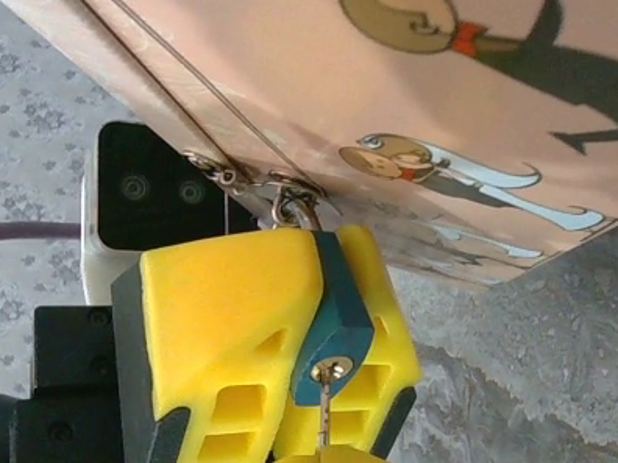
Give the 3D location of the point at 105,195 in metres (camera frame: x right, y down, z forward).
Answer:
(-0.060, -0.011, 0.180)

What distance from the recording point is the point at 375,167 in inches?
3.87

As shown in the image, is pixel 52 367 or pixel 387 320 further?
pixel 52 367

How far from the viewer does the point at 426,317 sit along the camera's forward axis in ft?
1.21

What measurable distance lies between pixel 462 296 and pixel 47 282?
54.1 cm

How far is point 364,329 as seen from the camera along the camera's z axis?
0.10 m

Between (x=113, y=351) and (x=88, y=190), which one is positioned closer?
(x=113, y=351)

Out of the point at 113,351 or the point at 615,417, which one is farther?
the point at 615,417

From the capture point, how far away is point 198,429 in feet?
0.36

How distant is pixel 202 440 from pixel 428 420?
0.25 metres

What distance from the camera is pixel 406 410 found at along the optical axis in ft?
0.44

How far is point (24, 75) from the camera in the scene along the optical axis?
733 mm

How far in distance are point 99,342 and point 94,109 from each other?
2.102ft

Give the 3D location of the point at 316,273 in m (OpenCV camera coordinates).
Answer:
(0.001, 0.007, 0.106)

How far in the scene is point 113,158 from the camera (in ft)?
0.60

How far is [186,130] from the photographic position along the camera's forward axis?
0.362ft

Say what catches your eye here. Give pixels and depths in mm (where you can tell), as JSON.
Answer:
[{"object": "brass keyhole", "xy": [336, 370], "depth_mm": 110}, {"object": "small bluish-grey padlock", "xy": [336, 318], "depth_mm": 103}, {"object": "thin key", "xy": [323, 417]}]

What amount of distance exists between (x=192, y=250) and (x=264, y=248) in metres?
0.01
